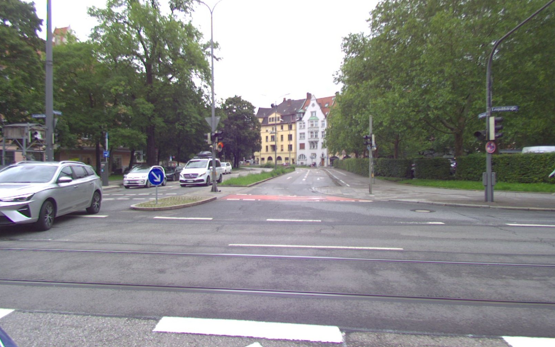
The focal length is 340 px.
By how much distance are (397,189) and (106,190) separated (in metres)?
13.5

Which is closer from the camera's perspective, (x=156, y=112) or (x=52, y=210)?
(x=52, y=210)

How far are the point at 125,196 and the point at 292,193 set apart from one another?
7818 millimetres

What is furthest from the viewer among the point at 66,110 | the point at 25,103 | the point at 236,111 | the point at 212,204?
the point at 236,111

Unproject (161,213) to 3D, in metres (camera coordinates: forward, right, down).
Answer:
(9.79, -3.35, 1.12)

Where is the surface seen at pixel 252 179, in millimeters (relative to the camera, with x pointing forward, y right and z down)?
(25825, -1869, 413)

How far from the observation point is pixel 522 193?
15.1 meters

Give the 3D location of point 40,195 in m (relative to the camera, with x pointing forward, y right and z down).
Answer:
(7.43, -5.26, 0.47)

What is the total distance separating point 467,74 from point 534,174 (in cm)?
833

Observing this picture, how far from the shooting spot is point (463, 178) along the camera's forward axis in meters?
22.1

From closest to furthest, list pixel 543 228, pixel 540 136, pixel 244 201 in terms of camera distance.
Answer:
1. pixel 543 228
2. pixel 244 201
3. pixel 540 136

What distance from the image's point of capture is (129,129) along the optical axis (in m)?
33.8

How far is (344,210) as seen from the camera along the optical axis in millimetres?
10790

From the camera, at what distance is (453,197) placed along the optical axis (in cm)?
1374

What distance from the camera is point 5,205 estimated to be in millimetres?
6935

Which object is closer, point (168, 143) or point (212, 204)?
point (212, 204)

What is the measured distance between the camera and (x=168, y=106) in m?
40.4

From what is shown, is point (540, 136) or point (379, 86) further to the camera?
point (540, 136)

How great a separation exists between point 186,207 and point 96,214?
275 cm

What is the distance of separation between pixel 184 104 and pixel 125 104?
21.9ft

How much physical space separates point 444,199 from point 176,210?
10.0 meters

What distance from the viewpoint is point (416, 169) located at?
89.9ft

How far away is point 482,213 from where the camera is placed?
33.1 ft
